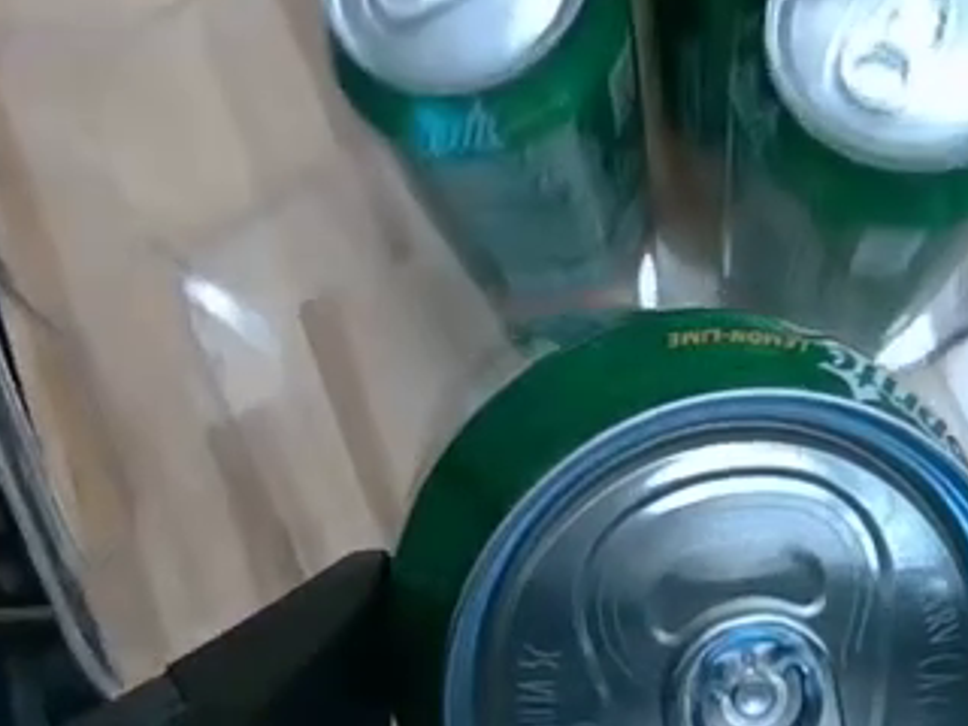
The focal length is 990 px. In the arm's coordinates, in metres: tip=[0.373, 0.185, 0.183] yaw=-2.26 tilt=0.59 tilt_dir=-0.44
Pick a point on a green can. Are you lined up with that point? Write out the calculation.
Green can: pixel (718, 651)
Spot straight below the gripper: (666, 594)
Offset right in the image ≈ 0.006 m
Offset up in the image ≈ -0.006 m
Image right, in the arm's axes = (cos(yaw), sin(yaw)) = (cos(-2.26), sin(-2.26)) = (-0.636, -0.772)
Image up, in the arm's axes = (-sin(yaw), cos(yaw)) = (0.772, -0.636)
Move = offset right · image right + offset up · image up = 0.006 · (-0.636, -0.772) + (-0.006) · (0.772, -0.636) = (-0.008, -0.001) m
Target = tip + move = (0.373, 0.185) + (-0.008, -0.001) = (0.365, 0.184) m
Length of the move = √((-0.008)² + (-0.001)²) = 0.008 m
Lined up (within 0.02 m)? 0.008 < 0.02, so yes
